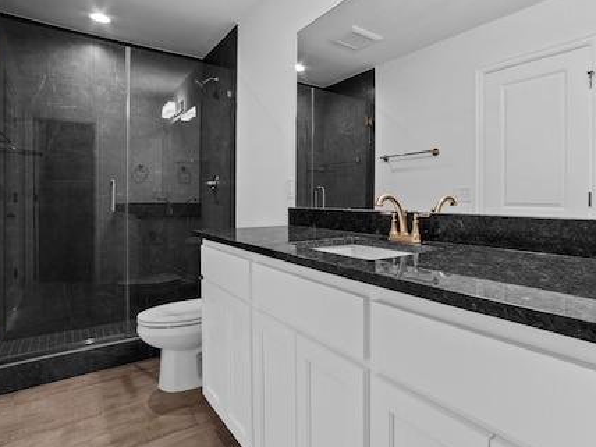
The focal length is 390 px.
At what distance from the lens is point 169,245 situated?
323 cm

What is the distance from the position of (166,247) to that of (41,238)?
0.80 metres

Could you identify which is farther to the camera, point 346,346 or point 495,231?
point 495,231

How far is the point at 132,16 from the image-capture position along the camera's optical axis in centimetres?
276

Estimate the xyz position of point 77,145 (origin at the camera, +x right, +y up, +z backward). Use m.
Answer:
(-1.55, 0.56, -2.98)

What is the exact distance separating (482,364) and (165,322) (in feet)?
6.06

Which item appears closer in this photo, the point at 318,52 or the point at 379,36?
the point at 379,36

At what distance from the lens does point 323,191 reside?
2.05m

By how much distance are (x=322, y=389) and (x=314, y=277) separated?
28 centimetres

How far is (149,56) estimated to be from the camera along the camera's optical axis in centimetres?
313

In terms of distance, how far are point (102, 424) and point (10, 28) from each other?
8.09 ft

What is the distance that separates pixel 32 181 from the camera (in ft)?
9.33

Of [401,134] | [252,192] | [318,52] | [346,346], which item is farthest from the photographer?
[252,192]

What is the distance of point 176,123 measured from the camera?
324cm

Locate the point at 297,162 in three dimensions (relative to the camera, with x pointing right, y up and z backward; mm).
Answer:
(9, 351, -2226)

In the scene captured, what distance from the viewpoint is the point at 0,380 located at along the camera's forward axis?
2307 mm

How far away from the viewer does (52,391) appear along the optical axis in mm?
2332

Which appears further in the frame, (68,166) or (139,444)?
(68,166)

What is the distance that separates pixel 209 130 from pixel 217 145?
19cm

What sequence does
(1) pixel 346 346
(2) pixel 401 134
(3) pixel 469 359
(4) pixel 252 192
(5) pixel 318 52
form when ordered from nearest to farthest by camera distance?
(3) pixel 469 359
(1) pixel 346 346
(2) pixel 401 134
(5) pixel 318 52
(4) pixel 252 192

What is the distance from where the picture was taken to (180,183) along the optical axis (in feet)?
10.7

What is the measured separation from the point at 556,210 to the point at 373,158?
0.80m

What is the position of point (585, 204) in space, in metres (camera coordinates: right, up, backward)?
(0.74, 0.05, -0.93)
